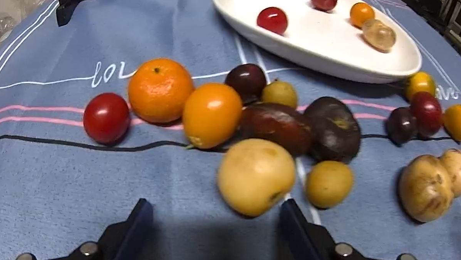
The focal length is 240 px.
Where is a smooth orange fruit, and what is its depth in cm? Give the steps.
Pixel: (212, 115)
Opposite edges: (203, 149), (219, 83)
Apparent span = √((219 - 203)² + (149 - 83)²) = 68 px
Real span ≈ 3.9 cm
Distance = focal length · real span / apparent span = 240 · 3.9 / 68 = 13.8 cm
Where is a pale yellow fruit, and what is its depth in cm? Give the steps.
Pixel: (256, 182)
Opposite edges: (226, 203), (282, 146)
Apparent span = √((282 - 226)² + (203 - 146)²) = 80 px
Real span ≈ 3.8 cm
Distance = focal length · real span / apparent span = 240 · 3.8 / 80 = 11.4 cm
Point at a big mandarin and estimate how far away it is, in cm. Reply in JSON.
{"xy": [160, 90], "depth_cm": 13.9}
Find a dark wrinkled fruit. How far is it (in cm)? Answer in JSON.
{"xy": [334, 128], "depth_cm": 13.0}
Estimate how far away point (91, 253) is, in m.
0.068
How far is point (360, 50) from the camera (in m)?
0.220
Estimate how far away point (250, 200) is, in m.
0.106
